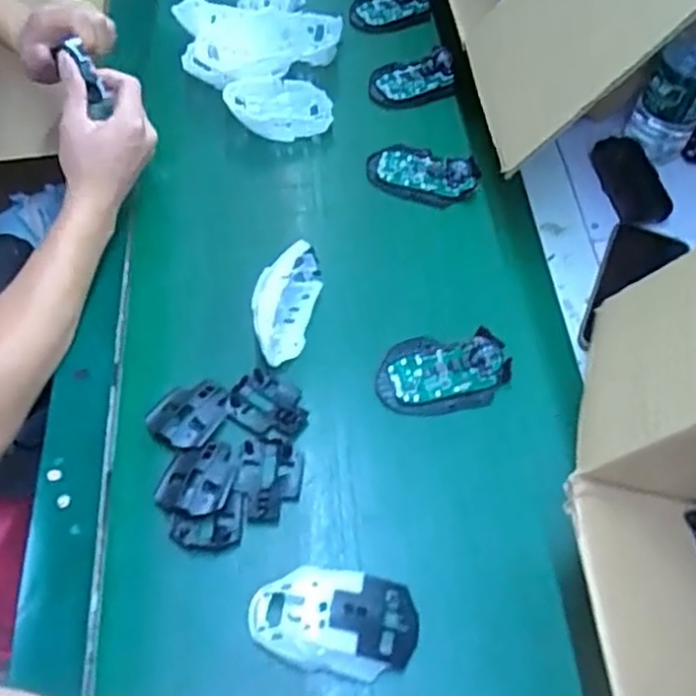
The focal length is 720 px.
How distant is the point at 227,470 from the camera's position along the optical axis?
1.870 feet

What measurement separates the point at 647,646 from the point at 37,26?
2.317 ft

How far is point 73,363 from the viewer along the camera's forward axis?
0.633m

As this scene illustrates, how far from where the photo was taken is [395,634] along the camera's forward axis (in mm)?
503

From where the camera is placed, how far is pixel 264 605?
51.6 cm

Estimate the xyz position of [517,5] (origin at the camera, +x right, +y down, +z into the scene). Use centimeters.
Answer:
(15.1, -30.6, 63.6)

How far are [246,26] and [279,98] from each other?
0.278 feet

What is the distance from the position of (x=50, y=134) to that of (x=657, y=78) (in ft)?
2.225

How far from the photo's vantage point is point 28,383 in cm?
59.0

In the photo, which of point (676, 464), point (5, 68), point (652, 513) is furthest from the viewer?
point (5, 68)

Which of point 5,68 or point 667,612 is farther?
point 5,68

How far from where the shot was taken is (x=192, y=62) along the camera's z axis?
800 millimetres

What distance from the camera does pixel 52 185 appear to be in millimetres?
961

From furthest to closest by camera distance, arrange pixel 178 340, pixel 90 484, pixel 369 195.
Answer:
pixel 369 195, pixel 178 340, pixel 90 484

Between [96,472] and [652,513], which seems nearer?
[652,513]

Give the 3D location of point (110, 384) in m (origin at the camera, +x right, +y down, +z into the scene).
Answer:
(-0.203, 0.032, 0.626)

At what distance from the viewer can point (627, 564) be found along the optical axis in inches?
19.95

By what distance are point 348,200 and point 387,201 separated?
0.134ft

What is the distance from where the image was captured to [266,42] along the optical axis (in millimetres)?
777

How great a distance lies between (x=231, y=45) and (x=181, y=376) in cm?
39.1

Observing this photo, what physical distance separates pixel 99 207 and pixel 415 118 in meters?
0.365

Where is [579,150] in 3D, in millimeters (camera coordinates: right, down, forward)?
(250, -214, 769)
